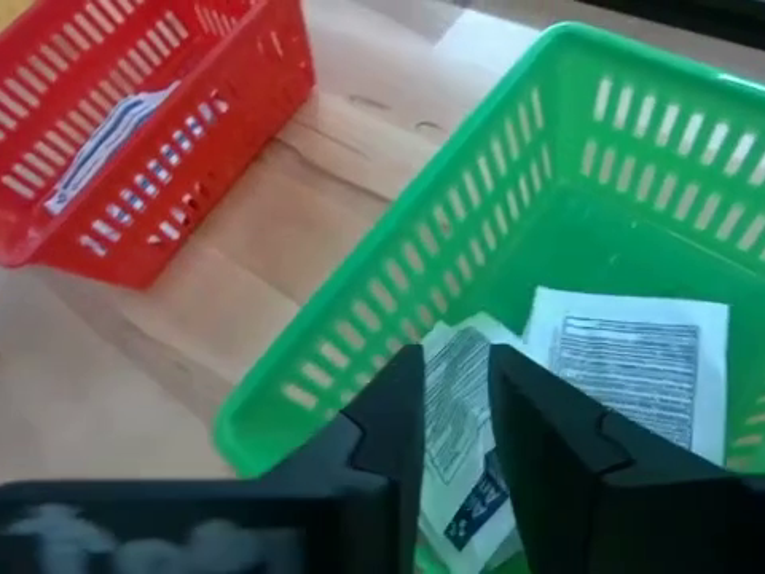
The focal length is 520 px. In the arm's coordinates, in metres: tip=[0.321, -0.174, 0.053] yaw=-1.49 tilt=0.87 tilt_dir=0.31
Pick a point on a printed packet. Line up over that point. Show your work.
Printed packet: pixel (631, 370)
Where the gripper would land: (492, 417)
Error right in the picture: about 0.038 m
Error up in the picture: about 0.010 m
Picture right, in the arm's axes = (cos(yaw), sin(yaw)) = (cos(-1.49), sin(-1.49)) = (0.081, -0.997)
Picture up, in the arm's axes = (-sin(yaw), cos(yaw)) = (0.997, 0.081)
Move = error right * picture right + error up * picture up = 0.038 * (0.081, -0.997) + 0.010 * (0.997, 0.081) = (0.013, -0.037) m
Goal = tip + move = (0.321, -0.174) + (0.013, -0.037) = (0.334, -0.211) m
Length of the move = sqrt(0.013^2 + (-0.037)^2) = 0.039 m
Lined up to begin with (within 0.02 m)? 0.039 >= 0.02, so no
